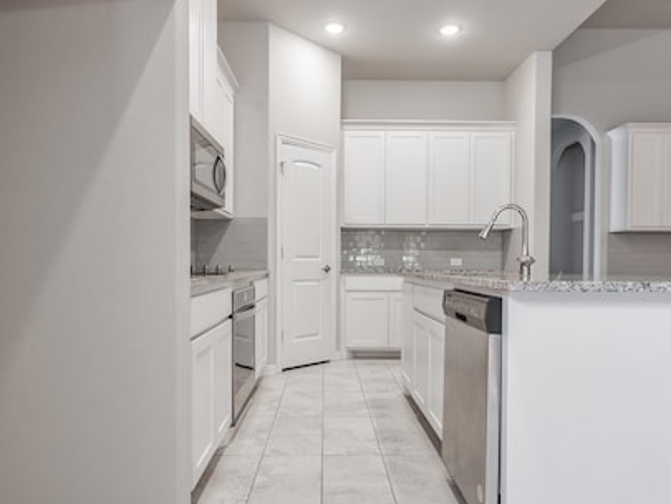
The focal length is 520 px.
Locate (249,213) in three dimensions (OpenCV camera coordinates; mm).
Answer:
(-748, -332, 4503)

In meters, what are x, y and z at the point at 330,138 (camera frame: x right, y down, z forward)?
(-0.05, -1.10, 5.10)

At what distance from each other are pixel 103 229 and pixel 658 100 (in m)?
6.00

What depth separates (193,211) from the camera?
3.94 meters

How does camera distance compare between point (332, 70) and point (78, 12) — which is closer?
point (78, 12)

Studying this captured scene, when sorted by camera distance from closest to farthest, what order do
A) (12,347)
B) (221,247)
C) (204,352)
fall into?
(12,347) < (204,352) < (221,247)

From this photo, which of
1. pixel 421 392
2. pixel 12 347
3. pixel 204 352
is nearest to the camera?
pixel 12 347

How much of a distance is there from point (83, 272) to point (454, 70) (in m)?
4.87

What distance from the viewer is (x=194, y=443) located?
6.50ft

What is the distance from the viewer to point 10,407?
5.54 ft

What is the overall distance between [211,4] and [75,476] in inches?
105

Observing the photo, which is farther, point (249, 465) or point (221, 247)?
point (221, 247)

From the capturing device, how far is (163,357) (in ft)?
5.63

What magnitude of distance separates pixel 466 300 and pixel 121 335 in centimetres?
121

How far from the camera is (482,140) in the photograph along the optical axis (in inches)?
217

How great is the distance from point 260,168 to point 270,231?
1.80ft

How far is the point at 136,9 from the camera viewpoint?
1.74 metres

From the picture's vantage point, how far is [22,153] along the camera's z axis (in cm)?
170

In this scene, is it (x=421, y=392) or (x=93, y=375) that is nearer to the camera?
(x=93, y=375)

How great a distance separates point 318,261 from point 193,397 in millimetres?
3002

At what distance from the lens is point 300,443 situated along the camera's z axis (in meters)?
2.75

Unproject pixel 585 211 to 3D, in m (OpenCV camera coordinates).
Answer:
(2.91, -0.47, 6.10)

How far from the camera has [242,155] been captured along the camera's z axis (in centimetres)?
450
